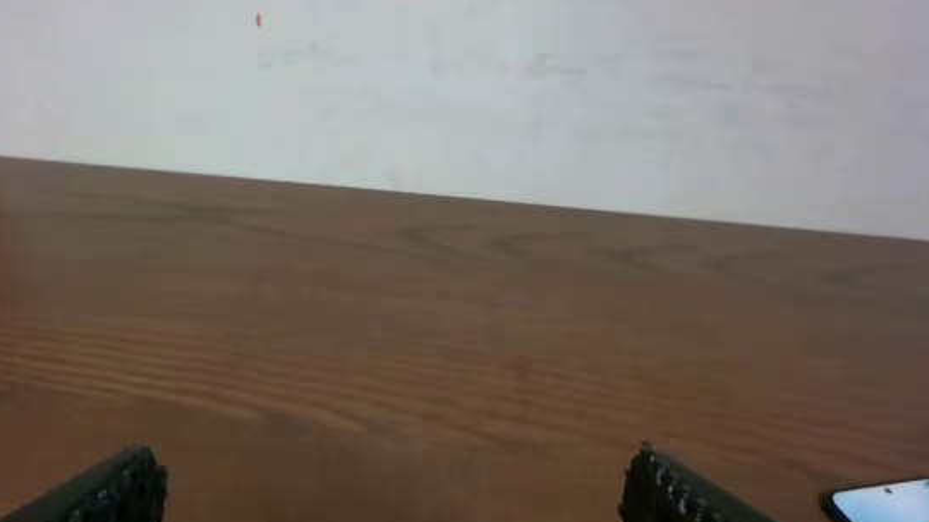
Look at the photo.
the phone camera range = 28.0 cm
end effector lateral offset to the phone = 24.8 cm to the right
